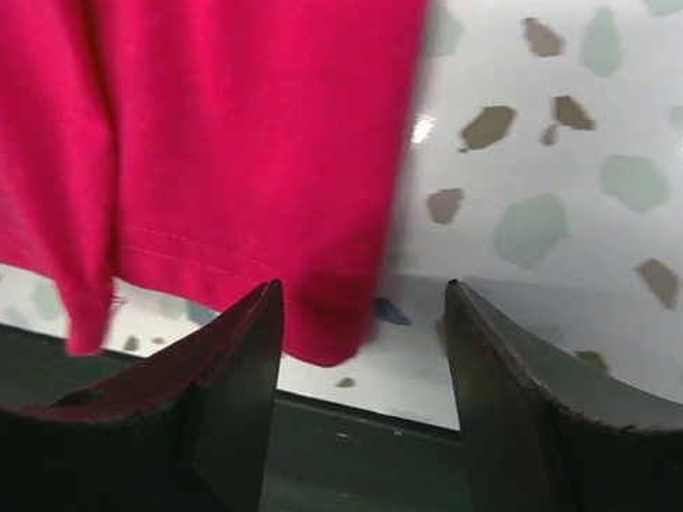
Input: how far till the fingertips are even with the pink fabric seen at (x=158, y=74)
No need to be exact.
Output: About 0.04 metres along the axis.
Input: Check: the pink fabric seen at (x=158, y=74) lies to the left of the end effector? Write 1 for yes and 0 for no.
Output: 1
